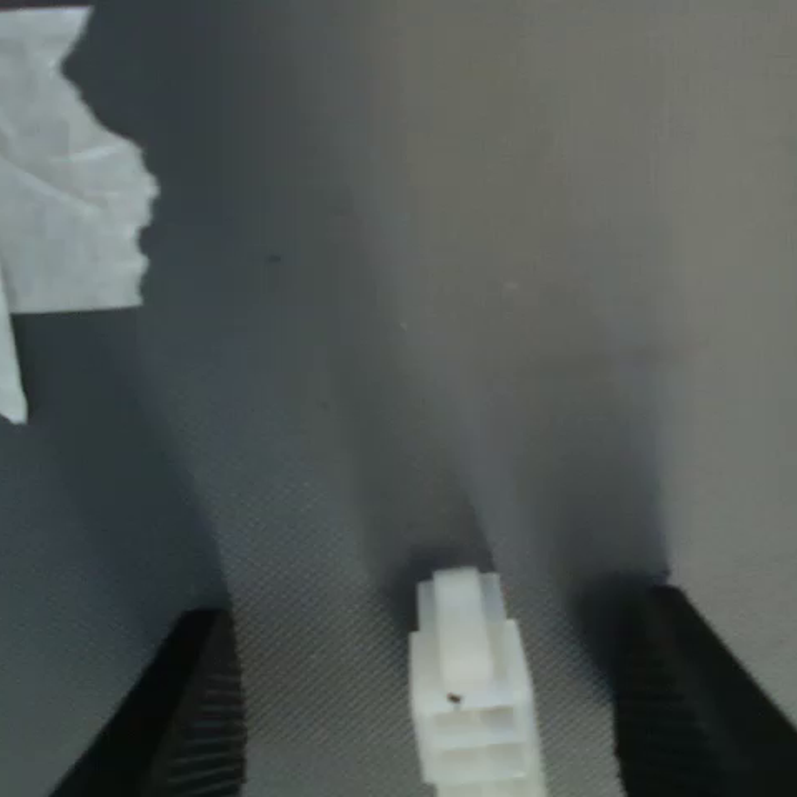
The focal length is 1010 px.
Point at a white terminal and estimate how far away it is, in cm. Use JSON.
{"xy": [470, 679], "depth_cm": 9.9}
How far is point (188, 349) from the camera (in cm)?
11.1
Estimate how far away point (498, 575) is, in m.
0.119
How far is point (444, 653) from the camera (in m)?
0.102
